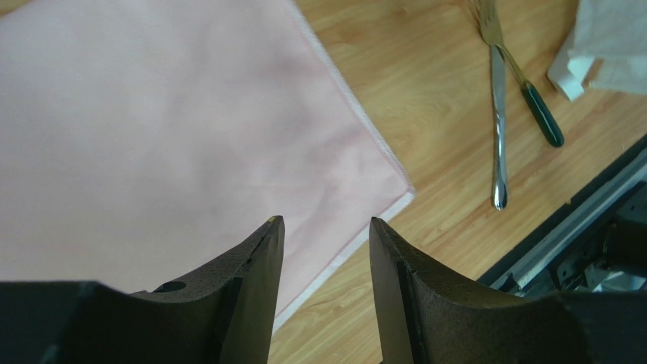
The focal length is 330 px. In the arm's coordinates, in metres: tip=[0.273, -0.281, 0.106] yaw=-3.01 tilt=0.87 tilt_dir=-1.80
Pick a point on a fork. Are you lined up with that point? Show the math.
Fork: pixel (488, 18)
Spot straight below the gripper: (274, 201)
Gap right in the image ~ 0.197 m
Gap up in the image ~ 0.162 m
Image right, in the arm's axes = (cos(yaw), sin(yaw)) = (cos(-3.01), sin(-3.01)) = (-0.991, -0.131)
Image up, in the arm's axes = (-sin(yaw), cos(yaw)) = (0.131, -0.991)
Move = gap right * image right + gap up * image up = 0.197 * (-0.991, -0.131) + 0.162 * (0.131, -0.991) = (-0.174, -0.186) m
Target = tip + move = (0.273, -0.281) + (-0.174, -0.186) = (0.099, -0.467) m
Distance to move = sqrt((-0.174)**2 + (-0.186)**2) = 0.255 m
Lined up (within 0.02 m)? 0.255 >= 0.02, so no
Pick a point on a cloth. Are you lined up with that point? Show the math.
Cloth: pixel (607, 38)
Spot straight below the gripper: (274, 201)
Gap right in the image ~ 0.288 m
Gap up in the image ~ 0.140 m
Image right, in the arm's axes = (cos(yaw), sin(yaw)) = (cos(-3.01), sin(-3.01)) = (-0.991, -0.131)
Image up, in the arm's axes = (-sin(yaw), cos(yaw)) = (0.131, -0.991)
Move = gap right * image right + gap up * image up = 0.288 * (-0.991, -0.131) + 0.140 * (0.131, -0.991) = (-0.267, -0.176) m
Target = tip + move = (0.273, -0.281) + (-0.267, -0.176) = (0.006, -0.457) m
Distance to move = sqrt((-0.267)**2 + (-0.176)**2) = 0.320 m
Lined up (within 0.02 m)? 0.320 >= 0.02, so no
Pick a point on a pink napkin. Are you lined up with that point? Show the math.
Pink napkin: pixel (187, 129)
Spot straight below the gripper: (274, 201)
Gap right in the image ~ -0.058 m
Gap up in the image ~ 0.049 m
Image right, in the arm's axes = (cos(yaw), sin(yaw)) = (cos(-3.01), sin(-3.01)) = (-0.991, -0.131)
Image up, in the arm's axes = (-sin(yaw), cos(yaw)) = (0.131, -0.991)
Move = gap right * image right + gap up * image up = -0.058 * (-0.991, -0.131) + 0.049 * (0.131, -0.991) = (0.064, -0.041) m
Target = tip + move = (0.273, -0.281) + (0.064, -0.041) = (0.337, -0.322) m
Distance to move = sqrt(0.064**2 + (-0.041)**2) = 0.076 m
Lined up (within 0.02 m)? 0.076 >= 0.02, so no
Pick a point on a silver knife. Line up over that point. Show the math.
Silver knife: pixel (499, 190)
Spot straight below the gripper: (274, 201)
Gap right in the image ~ 0.226 m
Gap up in the image ~ 0.002 m
Image right, in the arm's axes = (cos(yaw), sin(yaw)) = (cos(-3.01), sin(-3.01)) = (-0.991, -0.131)
Image up, in the arm's axes = (-sin(yaw), cos(yaw)) = (0.131, -0.991)
Move = gap right * image right + gap up * image up = 0.226 * (-0.991, -0.131) + 0.002 * (0.131, -0.991) = (-0.224, -0.032) m
Target = tip + move = (0.273, -0.281) + (-0.224, -0.032) = (0.049, -0.313) m
Distance to move = sqrt((-0.224)**2 + (-0.032)**2) = 0.226 m
Lined up to begin with (within 0.02 m)? 0.226 >= 0.02, so no
